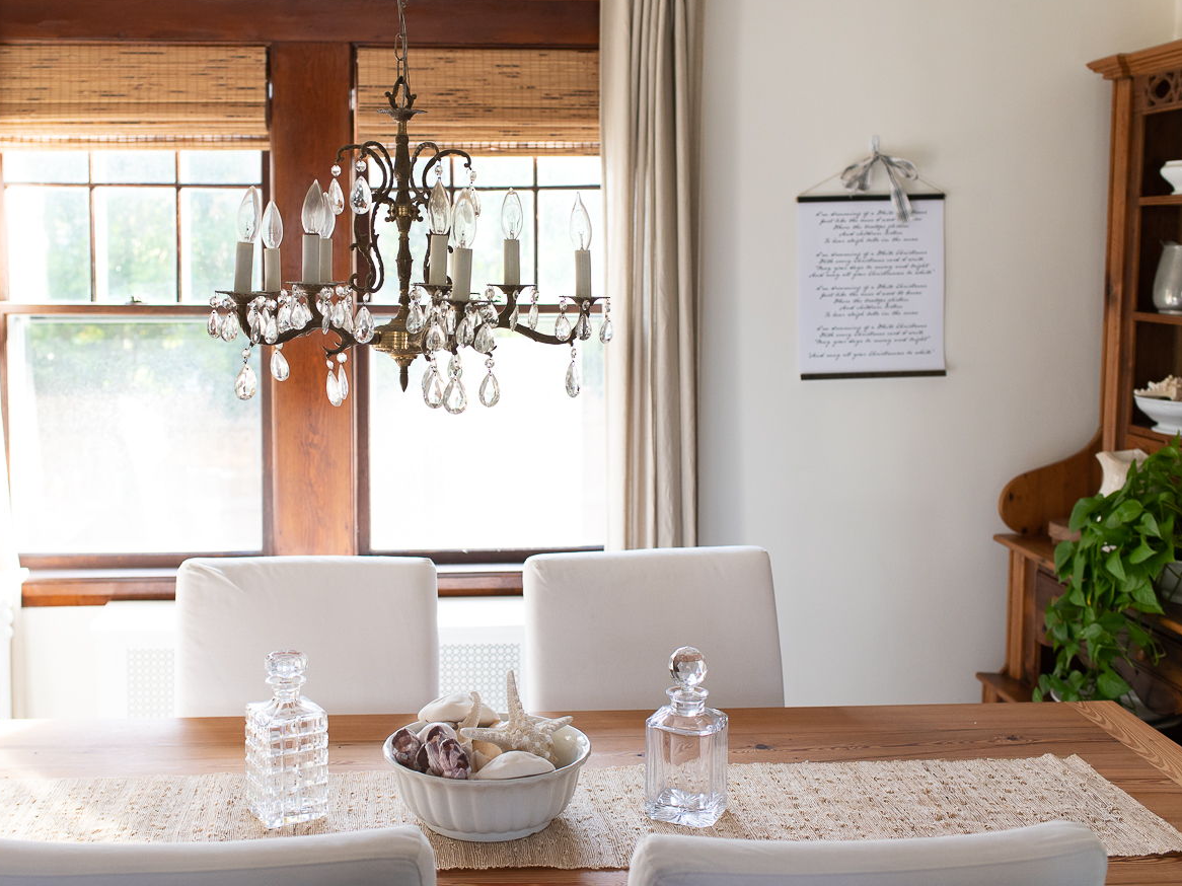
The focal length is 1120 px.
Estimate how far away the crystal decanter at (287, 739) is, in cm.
154.8
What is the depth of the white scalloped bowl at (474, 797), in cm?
147.3
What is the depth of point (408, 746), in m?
1.535
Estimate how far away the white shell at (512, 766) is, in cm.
146.2
